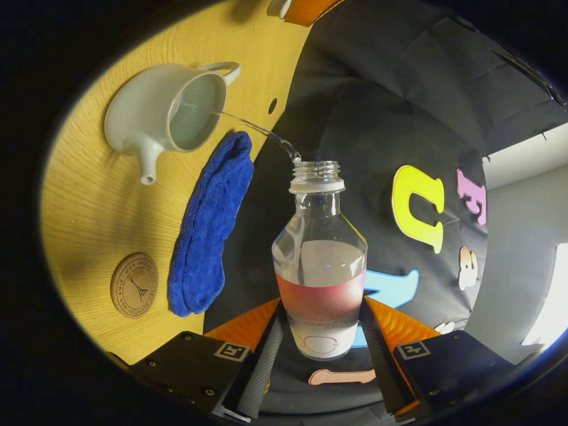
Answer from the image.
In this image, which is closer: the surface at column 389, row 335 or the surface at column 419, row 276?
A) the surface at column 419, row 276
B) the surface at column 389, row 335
B
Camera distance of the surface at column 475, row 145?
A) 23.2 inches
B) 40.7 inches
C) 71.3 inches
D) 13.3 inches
A
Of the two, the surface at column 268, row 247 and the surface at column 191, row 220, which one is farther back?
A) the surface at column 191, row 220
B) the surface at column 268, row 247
B
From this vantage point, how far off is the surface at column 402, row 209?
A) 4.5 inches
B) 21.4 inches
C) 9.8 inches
B
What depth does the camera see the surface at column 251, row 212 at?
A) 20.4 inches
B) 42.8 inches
A
